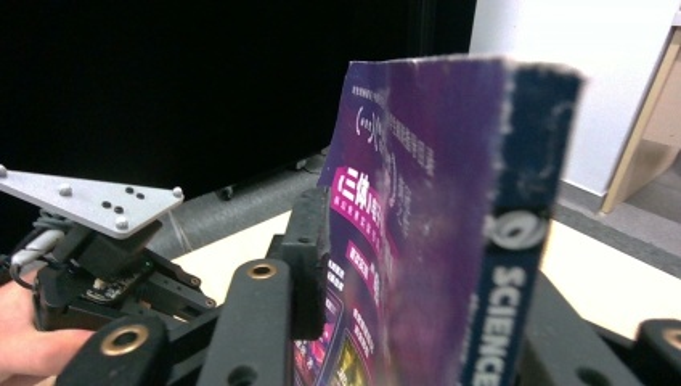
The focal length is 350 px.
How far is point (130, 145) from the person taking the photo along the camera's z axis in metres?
1.192

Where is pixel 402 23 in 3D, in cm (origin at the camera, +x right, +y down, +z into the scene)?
(26.3, -70.5, 144.4)

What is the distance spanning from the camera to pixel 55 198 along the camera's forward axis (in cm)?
18.3

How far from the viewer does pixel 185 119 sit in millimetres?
1257

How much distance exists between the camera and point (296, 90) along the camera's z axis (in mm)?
1459

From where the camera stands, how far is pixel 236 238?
17.90 inches

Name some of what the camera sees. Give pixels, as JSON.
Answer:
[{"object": "upright purple-covered magazine", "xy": [426, 224]}]

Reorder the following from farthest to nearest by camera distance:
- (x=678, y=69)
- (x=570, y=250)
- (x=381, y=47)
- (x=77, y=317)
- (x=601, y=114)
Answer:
(x=381, y=47) → (x=601, y=114) → (x=678, y=69) → (x=570, y=250) → (x=77, y=317)

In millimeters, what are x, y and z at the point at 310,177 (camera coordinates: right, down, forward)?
(-144, -78, 1777)

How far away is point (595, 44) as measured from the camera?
118.1cm

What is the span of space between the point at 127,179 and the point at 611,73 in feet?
5.649

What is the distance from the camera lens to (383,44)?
1493 millimetres

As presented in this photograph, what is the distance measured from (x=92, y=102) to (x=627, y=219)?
193.0cm

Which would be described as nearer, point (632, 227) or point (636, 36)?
point (636, 36)

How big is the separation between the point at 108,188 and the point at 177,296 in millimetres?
83

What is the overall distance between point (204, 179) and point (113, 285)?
4.230 feet

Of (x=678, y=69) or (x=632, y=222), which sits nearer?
(x=678, y=69)

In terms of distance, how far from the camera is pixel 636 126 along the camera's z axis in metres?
1.181
